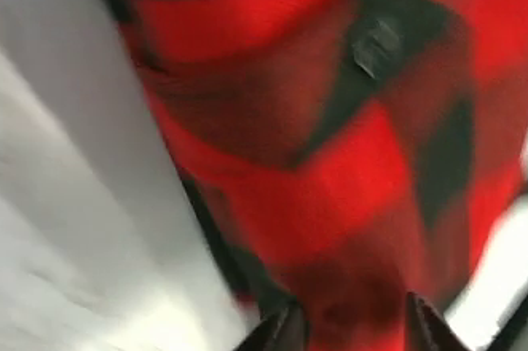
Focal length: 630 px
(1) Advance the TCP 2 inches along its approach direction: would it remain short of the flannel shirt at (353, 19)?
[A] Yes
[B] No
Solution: [B]
